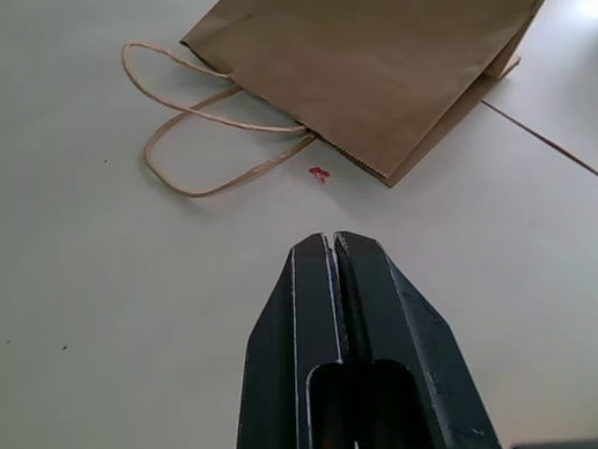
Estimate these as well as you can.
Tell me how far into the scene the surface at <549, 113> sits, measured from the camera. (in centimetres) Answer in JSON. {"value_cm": 31.4}
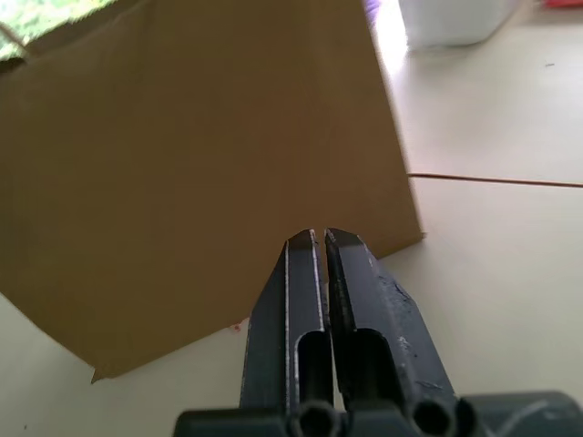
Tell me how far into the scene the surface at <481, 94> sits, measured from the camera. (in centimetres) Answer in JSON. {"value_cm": 28.0}
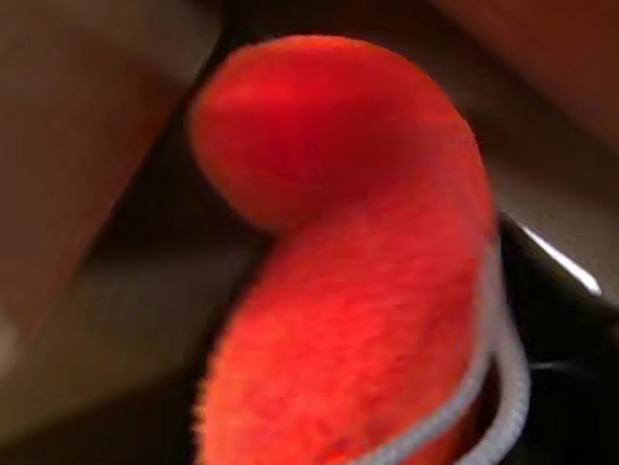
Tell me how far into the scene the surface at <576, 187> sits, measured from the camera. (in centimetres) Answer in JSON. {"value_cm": 9.0}
